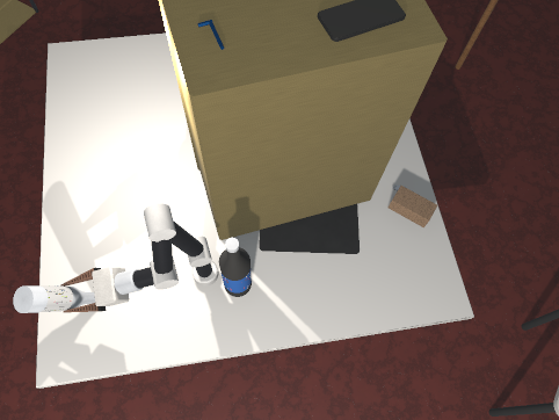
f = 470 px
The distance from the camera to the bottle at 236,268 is 1.10 m.
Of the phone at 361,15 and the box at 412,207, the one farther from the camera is the box.
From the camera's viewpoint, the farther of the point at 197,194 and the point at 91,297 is the point at 197,194.
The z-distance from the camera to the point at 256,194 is 1.17 m.
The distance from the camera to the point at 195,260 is 1.11 m.
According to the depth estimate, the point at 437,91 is 2.42 m from the camera.
